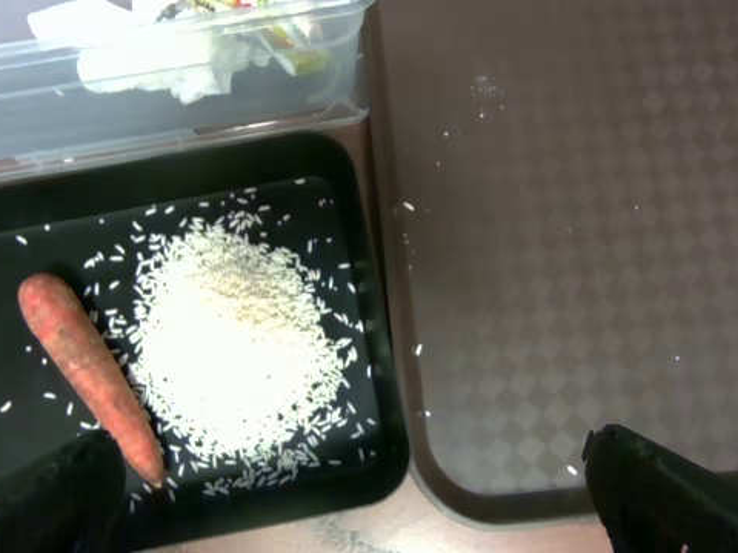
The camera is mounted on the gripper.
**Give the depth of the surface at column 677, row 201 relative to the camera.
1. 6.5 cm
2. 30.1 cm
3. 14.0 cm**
2

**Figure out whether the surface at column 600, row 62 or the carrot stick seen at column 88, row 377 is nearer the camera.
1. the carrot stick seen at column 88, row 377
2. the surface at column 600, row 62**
1

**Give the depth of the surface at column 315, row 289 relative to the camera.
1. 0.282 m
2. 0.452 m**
1

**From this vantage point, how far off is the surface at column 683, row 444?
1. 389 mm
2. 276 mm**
2

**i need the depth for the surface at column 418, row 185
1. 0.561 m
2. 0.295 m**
2

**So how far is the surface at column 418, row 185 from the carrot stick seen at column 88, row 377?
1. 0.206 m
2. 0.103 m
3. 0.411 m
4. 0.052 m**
1

